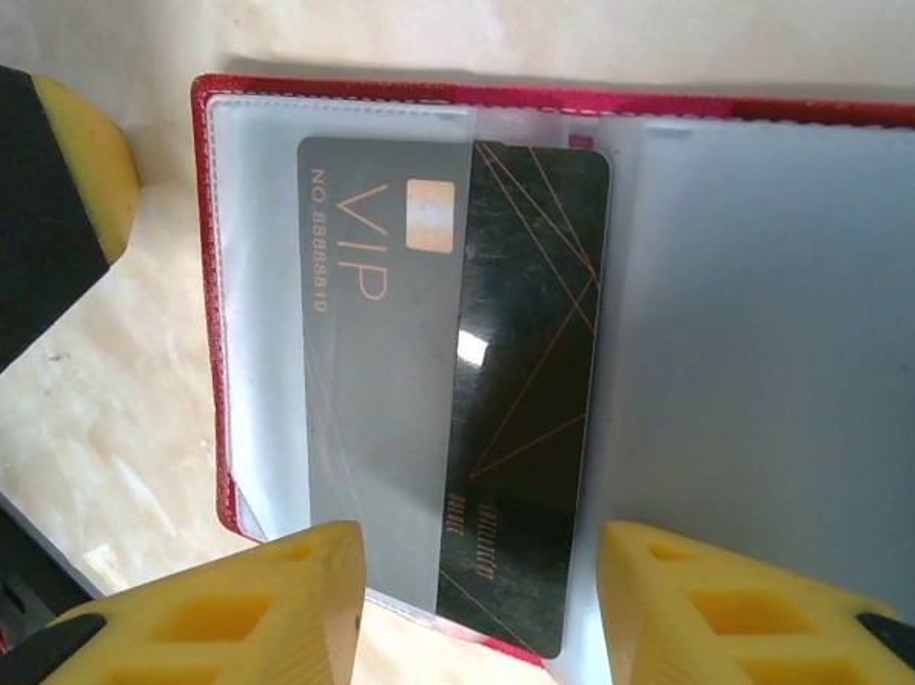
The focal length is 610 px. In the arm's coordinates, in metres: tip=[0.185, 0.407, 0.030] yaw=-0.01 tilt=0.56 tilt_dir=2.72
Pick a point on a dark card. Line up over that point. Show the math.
Dark card: pixel (532, 347)
Going straight down, the gripper lands at: (494, 537)
Error right in the image ≈ 0.005 m
Error up in the image ≈ 0.032 m
Image right, in the arm's axes = (cos(yaw), sin(yaw)) = (cos(-0.01), sin(-0.01)) = (1.000, -0.010)
Image up, in the arm's axes = (-sin(yaw), cos(yaw)) = (0.010, 1.000)
Move = error right * image right + error up * image up = 0.005 * (1.000, -0.010) + 0.032 * (0.010, 1.000) = (0.005, 0.032) m
Target = tip + move = (0.185, 0.407) + (0.005, 0.032) = (0.190, 0.439) m
Length of the move = sqrt(0.005^2 + 0.032^2) = 0.032 m
Lined up already (within 0.02 m)? 0.032 >= 0.02, so no
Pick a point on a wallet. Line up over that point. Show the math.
Wallet: pixel (786, 377)
Going straight down, the gripper lands at: (494, 537)
Error right in the image ≈ 0.038 m
Error up in the image ≈ 0.031 m
Image right, in the arm's axes = (cos(yaw), sin(yaw)) = (cos(-0.01), sin(-0.01)) = (1.000, -0.010)
Image up, in the arm's axes = (-sin(yaw), cos(yaw)) = (0.010, 1.000)
Move = error right * image right + error up * image up = 0.038 * (1.000, -0.010) + 0.031 * (0.010, 1.000) = (0.038, 0.031) m
Target = tip + move = (0.185, 0.407) + (0.038, 0.031) = (0.223, 0.438) m
Length of the move = sqrt(0.038^2 + 0.031^2) = 0.049 m
Lined up already (within 0.02 m)? 0.049 >= 0.02, so no
